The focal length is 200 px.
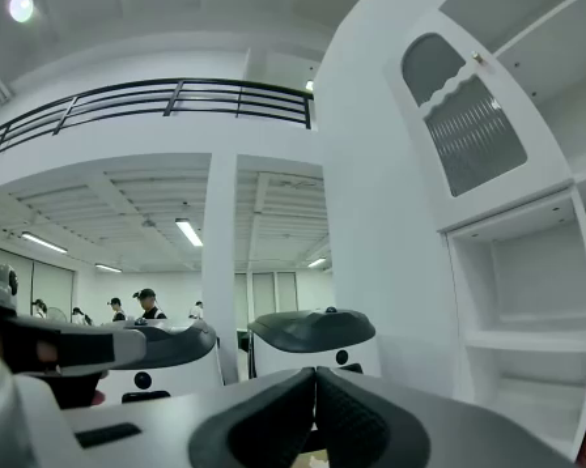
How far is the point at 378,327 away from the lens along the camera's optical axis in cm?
95.3

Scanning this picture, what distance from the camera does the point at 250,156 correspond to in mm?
1780

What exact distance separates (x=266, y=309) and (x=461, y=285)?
200.38 inches

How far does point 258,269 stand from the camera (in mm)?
5210

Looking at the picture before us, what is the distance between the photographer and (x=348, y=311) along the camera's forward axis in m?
0.736

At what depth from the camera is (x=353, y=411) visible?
5.8 centimetres

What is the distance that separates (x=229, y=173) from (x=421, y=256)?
154.5 centimetres

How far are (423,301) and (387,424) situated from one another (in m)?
0.852

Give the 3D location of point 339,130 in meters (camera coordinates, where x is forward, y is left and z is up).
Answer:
(1.617, -0.378, 0.905)

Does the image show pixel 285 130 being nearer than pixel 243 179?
Yes

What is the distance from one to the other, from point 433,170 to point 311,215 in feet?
10.028

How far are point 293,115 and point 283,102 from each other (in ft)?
0.915

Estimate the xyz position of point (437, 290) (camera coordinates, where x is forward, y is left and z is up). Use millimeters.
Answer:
(623, -558, -204)

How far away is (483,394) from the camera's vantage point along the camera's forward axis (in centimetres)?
25.9

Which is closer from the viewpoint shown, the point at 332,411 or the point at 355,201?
the point at 332,411

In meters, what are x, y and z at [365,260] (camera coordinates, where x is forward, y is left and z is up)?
(1.152, -0.445, -0.158)

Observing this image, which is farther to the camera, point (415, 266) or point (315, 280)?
point (315, 280)

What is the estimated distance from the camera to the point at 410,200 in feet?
2.680

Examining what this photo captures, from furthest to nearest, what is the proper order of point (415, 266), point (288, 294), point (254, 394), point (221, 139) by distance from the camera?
1. point (288, 294)
2. point (221, 139)
3. point (415, 266)
4. point (254, 394)

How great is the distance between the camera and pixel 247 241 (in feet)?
14.323

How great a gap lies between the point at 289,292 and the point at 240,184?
3452 mm

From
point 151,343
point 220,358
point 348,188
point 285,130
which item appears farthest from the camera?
point 285,130

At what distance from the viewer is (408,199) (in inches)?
32.54
